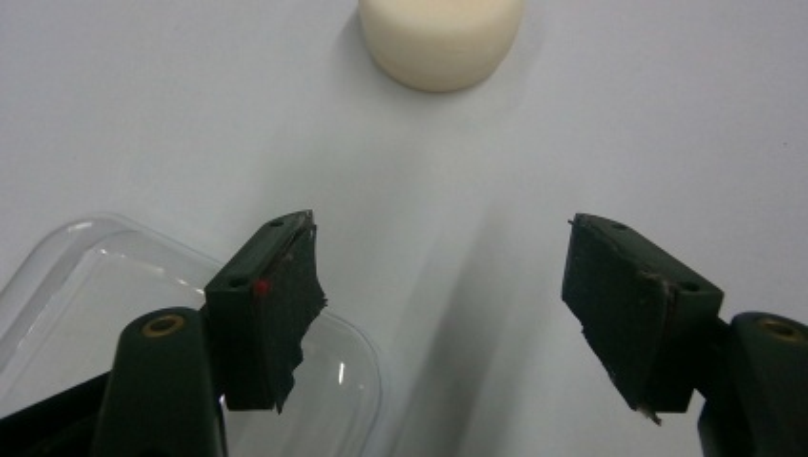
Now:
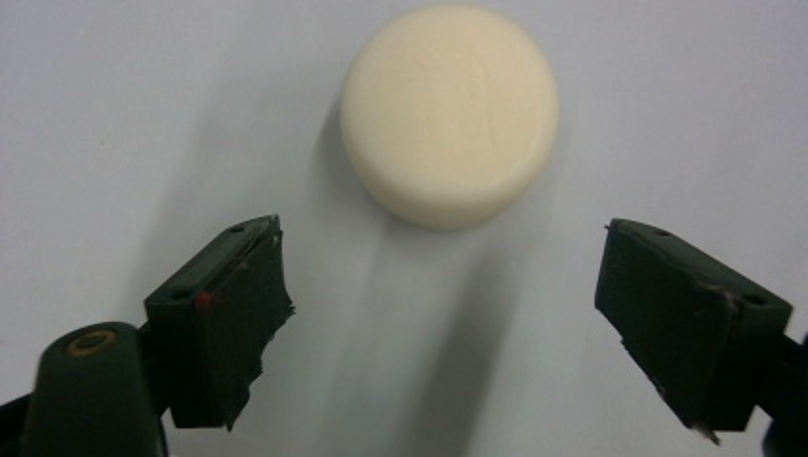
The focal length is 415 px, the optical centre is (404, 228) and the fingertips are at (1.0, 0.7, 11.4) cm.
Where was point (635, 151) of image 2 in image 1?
[599, 48]
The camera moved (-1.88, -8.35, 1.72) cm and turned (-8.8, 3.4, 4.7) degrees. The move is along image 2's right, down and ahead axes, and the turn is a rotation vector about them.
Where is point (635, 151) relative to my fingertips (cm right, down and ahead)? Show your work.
Same point in image 1: (599, 48)
Lens distortion: small
Corrected for the turn = (599, 48) rotated by (8.8, -3.4, -4.7) degrees = (566, -44)
Parallax in y = -44 - 151 = -195 px
Pixels from centre = -44 - 228 = -272 px
Depth = (focal length * move down - pixels from centre * move ahead) / parallax = (415 * (-8.35) - (-272) * 1.72) / (-195) = (-3465.25 - (-467.84)) / (-195) = -2997.41 / (-195) = 15.4 cm
Right of the camera = (x - centre x) * depth / focal length = (635 - 404) * 15.4 / 415 = 8.6 cm
Down from the camera = (y - centre y) * depth / focal length = (151 - 228) * 15.4 / 415 = -2.9 cm
From the fingertips = (right, down, depth) - fingertips = (8.6, -2.9, 15.4) - (1.0, 0.7, 11.4) = (7.6, -3.6, 4.0) cm
Between the fingers? no
